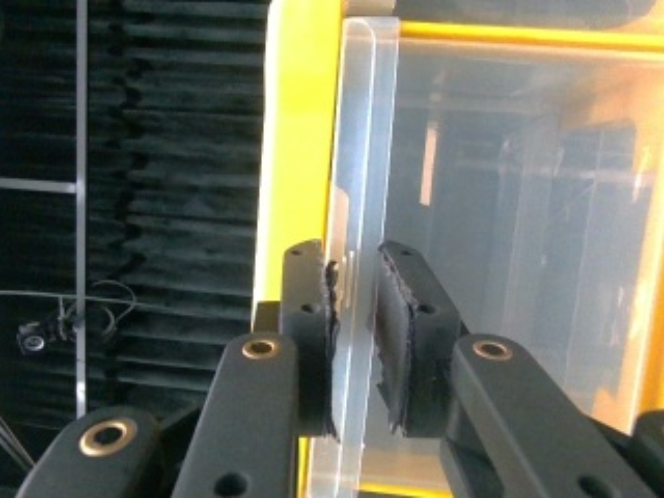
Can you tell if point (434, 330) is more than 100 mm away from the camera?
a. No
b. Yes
a.

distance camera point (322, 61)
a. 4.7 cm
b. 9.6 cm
b.

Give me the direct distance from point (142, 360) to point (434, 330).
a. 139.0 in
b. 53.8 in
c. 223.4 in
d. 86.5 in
d.

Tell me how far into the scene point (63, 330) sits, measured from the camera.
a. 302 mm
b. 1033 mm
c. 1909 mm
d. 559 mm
c.

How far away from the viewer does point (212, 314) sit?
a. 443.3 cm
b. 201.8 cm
b.

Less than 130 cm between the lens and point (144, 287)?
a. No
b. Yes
a.

